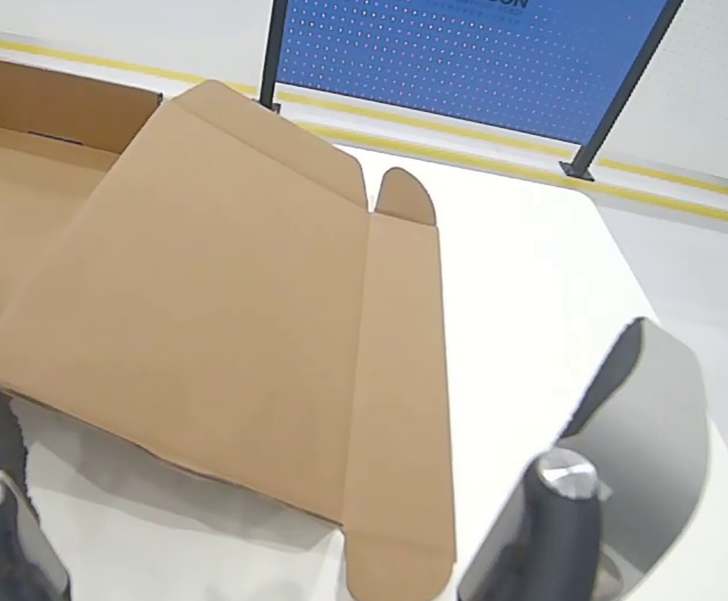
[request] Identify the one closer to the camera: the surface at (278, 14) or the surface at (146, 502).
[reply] The surface at (146, 502) is closest.
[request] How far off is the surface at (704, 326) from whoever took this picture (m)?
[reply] The depth is 1.93 metres.
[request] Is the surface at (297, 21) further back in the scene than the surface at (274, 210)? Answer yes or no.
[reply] yes
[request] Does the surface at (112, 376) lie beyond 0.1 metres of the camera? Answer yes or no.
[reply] yes
